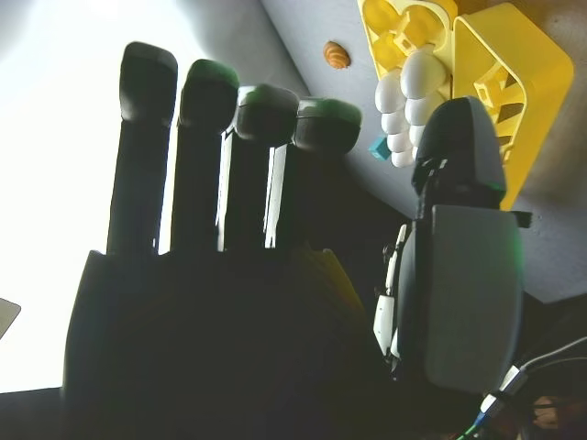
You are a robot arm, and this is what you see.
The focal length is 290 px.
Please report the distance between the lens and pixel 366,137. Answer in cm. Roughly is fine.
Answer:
Around 56 centimetres.
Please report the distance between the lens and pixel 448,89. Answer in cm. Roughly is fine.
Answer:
Around 26 centimetres.
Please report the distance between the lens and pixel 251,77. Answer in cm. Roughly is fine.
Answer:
Around 51 centimetres.
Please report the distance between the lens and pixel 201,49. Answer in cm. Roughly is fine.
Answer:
Around 45 centimetres.
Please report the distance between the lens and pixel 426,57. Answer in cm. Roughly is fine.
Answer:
Around 25 centimetres.
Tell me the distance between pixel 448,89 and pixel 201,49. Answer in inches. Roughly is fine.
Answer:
approx 15 inches
